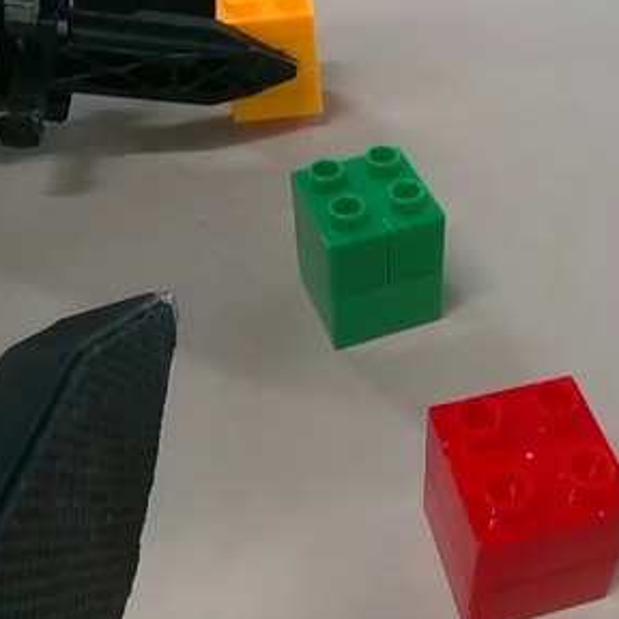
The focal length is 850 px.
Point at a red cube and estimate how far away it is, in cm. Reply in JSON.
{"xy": [531, 501], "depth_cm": 14.3}
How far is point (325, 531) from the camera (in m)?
0.182
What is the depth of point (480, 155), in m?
0.278
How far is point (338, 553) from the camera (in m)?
0.179
